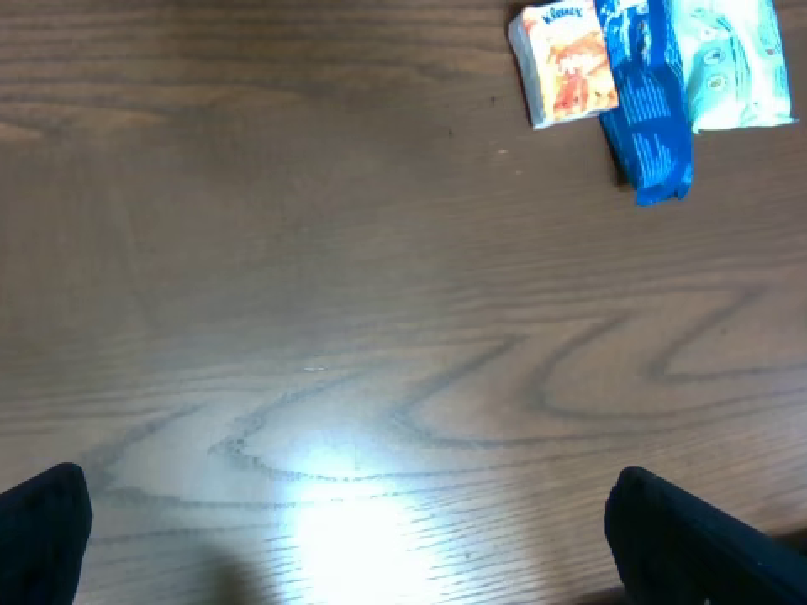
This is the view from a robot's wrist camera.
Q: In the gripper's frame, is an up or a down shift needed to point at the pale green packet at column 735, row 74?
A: Up.
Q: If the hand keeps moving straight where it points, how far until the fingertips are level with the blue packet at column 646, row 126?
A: About 31.0cm.
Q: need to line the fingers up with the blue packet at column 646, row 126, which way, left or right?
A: Right.
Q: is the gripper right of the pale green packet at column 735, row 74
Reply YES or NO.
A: NO.
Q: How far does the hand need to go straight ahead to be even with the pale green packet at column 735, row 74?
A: About 33.5cm.
